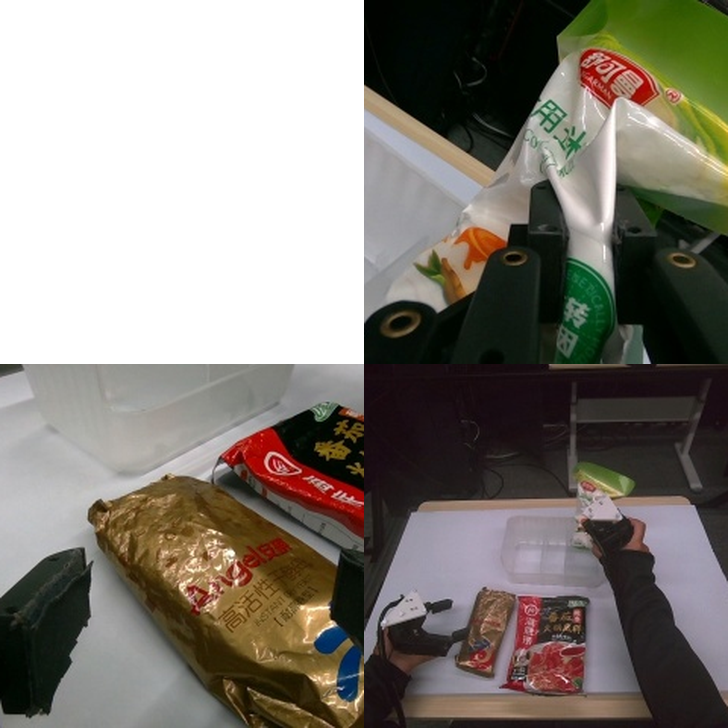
How far is the spot at pixel [640, 88] from where the picture was taken, in centimetres? Answer in JSON.
Answer: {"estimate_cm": 11.6}
How much farther off is the spot at pixel [692, 184] than the spot at pixel [599, 349], in centimetres? Answer in JSON.
Answer: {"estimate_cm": 2.6}
How far away does the green-white pouch near [647, 143] sit from the point where this was shot, in centimetres? Answer in JSON.
Answer: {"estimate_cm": 9.7}
So how far is the green-white pouch near [647, 143] from the spot at pixel [599, 349], in centimetres? Answer in JSON.
Answer: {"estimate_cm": 5.7}
